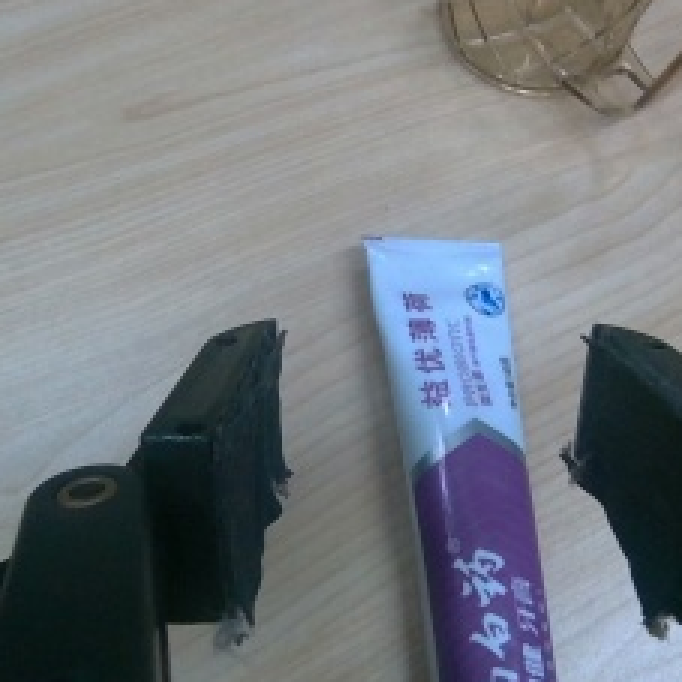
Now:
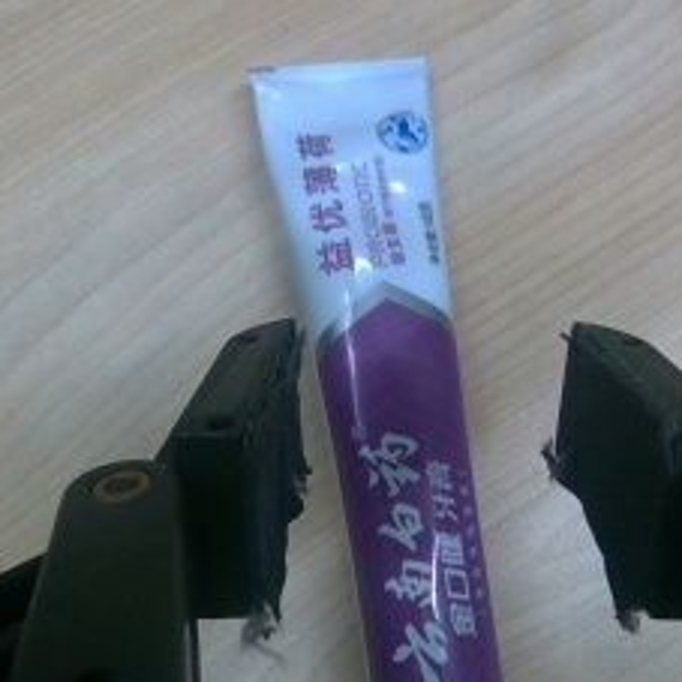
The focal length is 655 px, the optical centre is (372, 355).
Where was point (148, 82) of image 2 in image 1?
[268, 236]
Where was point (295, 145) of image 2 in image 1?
[400, 300]
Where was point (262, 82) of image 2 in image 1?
[373, 248]
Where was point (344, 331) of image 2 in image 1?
[440, 458]
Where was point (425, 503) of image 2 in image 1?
[511, 615]
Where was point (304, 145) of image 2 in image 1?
[408, 301]
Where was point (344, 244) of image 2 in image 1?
[442, 384]
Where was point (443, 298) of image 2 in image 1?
[518, 436]
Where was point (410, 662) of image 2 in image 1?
out of view
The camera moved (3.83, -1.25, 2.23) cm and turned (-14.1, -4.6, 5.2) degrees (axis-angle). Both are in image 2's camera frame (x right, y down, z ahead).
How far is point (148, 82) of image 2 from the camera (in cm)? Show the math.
Match in image 1: (268, 236)
Lens distortion: small
Without the rotation = (268, 236) rotated by (14.1, 4.6, -5.2) degrees = (297, 69)
Shift in x = 297 − 148 = 149 px
Pixels from centre = 297 − 372 = -75 px
Depth = (focal length × move right − pixels from centre × move ahead) ÷ shift = (655 × 3.83 − (-75) × 2.23) ÷ 149 = (2508.65 − (-167.25)) ÷ 149 = 2675.9 ÷ 149 = 18.0 cm
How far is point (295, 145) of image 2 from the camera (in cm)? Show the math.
Match in image 1: (400, 300)
Lens distortion: small
Without the rotation = (400, 300) rotated by (14.1, 4.6, -5.2) degrees = (443, 125)
Shift in x = 443 − 295 = 148 px
Pixels from centre = 443 − 372 = 71 px
Depth = (focal length × move right − pixels from centre × move ahead) ÷ shift = (655 × 3.83 − 71 × 2.23) ÷ 148 = (2508.65 − 158.33) ÷ 148 = 2350.32 ÷ 148 = 15.9 cm
